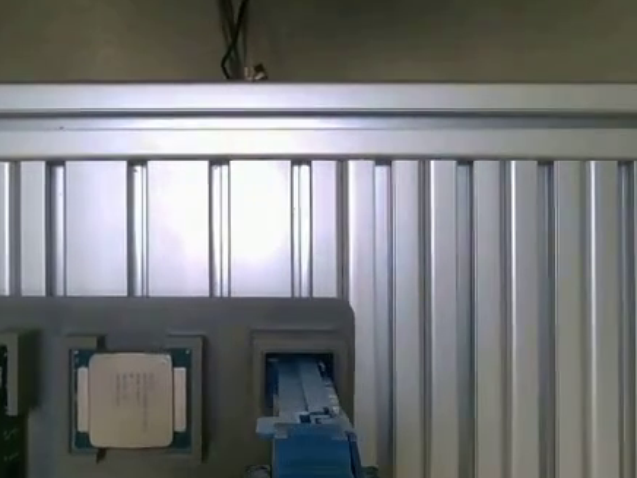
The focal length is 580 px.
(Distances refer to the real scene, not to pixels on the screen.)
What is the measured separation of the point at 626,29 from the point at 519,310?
114.2 cm

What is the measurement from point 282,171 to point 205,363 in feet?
0.32

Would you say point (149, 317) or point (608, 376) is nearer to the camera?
point (149, 317)

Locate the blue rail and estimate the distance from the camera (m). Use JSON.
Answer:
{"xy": [311, 465], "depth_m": 0.119}

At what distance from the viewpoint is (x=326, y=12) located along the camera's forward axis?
1.14 meters

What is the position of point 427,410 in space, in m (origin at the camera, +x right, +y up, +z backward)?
(0.052, -0.083, -0.280)

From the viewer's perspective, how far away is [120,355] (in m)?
0.24

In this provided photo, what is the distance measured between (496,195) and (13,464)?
25.7cm

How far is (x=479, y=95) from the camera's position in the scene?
291mm

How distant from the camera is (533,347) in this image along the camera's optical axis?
0.944ft

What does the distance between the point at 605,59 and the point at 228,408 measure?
47.06 inches

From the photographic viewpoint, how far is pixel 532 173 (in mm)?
293

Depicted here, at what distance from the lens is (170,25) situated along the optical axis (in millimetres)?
1111

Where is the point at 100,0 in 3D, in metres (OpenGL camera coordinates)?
(-0.426, 0.464, -1.098)

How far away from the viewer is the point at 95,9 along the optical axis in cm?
109.6

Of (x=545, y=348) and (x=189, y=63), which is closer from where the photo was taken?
(x=545, y=348)

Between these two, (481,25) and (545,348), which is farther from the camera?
(481,25)

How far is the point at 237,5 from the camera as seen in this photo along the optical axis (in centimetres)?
111.8
